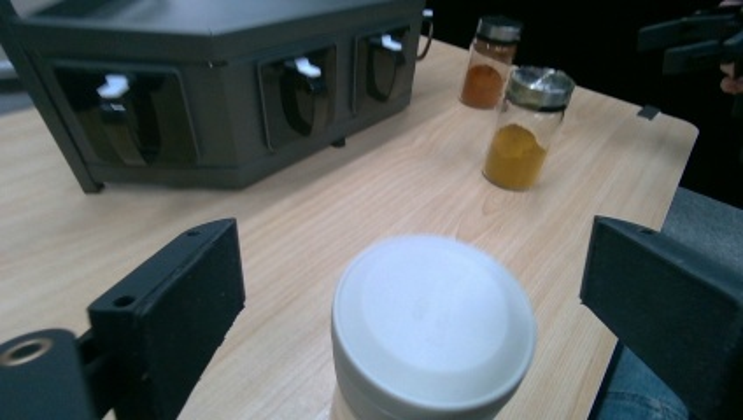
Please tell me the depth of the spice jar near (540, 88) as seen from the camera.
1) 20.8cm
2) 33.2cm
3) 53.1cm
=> 2) 33.2cm
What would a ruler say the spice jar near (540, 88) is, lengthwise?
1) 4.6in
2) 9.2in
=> 1) 4.6in
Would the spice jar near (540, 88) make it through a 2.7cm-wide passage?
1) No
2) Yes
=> 1) No
